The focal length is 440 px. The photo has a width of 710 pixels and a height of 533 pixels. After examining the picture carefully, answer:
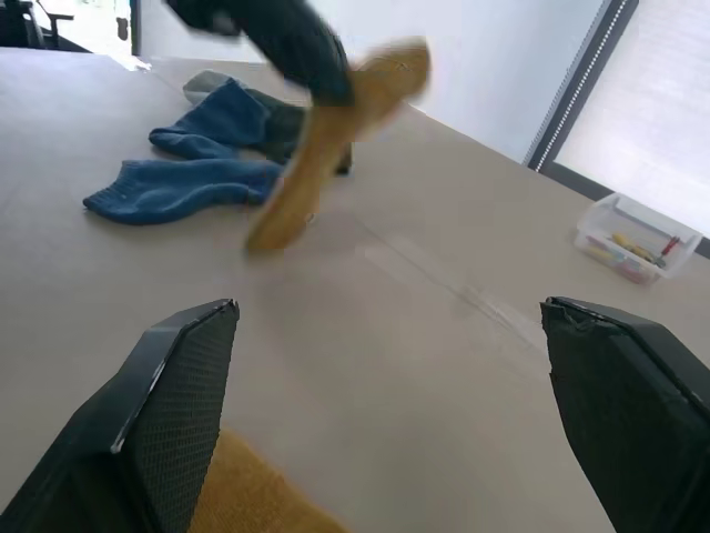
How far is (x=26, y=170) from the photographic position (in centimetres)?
33.8

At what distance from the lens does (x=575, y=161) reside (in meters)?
0.81

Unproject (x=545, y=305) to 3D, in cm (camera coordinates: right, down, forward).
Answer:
(4.5, 0.9, 10.0)

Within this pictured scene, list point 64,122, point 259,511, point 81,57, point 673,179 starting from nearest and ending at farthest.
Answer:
point 259,511 → point 64,122 → point 81,57 → point 673,179

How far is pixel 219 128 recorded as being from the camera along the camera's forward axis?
17.72 inches

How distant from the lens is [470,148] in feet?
2.32

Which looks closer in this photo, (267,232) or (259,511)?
(259,511)

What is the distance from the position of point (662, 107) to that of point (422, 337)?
70.0 centimetres

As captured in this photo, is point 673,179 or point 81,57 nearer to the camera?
point 81,57

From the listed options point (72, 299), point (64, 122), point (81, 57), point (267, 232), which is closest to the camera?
point (72, 299)

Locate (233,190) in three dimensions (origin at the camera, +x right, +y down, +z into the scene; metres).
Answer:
(-0.096, -0.063, 0.367)

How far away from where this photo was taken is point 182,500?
0.226ft

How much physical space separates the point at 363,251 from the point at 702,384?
1.015 ft

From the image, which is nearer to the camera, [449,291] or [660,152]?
[449,291]

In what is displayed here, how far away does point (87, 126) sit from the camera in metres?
0.42

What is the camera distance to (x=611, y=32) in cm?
73.1

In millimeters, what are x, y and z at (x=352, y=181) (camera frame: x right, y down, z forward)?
(4, -91, 472)

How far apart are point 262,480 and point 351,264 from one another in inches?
7.60

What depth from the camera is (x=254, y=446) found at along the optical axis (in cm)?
20.3

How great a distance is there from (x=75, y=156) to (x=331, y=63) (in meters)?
0.26

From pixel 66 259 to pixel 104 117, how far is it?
0.24 metres

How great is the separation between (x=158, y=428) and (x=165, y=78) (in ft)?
2.10

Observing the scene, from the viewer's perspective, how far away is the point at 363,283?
33.0 centimetres
